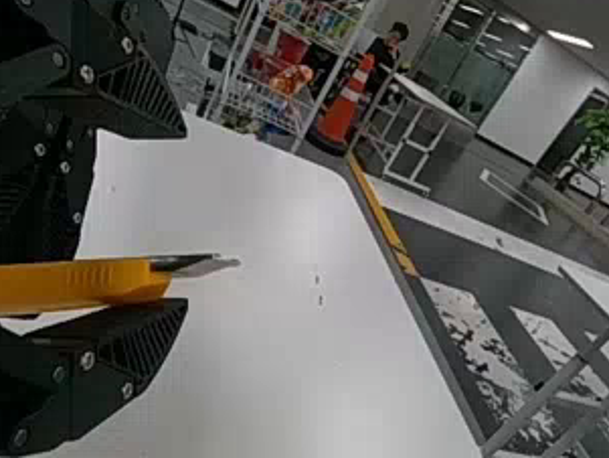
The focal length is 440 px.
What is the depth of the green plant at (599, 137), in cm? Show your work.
Physical size ≈ 71.1 cm
Endpoints: (588, 111), (608, 158)
Size in the image = √((608 − 588)² + (158 − 111)²) = 51 px
Depth = focal length × physical size / size in the image = 440 × 71.1 / 51 = 613.4 cm
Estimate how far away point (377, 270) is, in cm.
62.7
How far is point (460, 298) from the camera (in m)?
2.46
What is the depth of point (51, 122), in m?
0.18
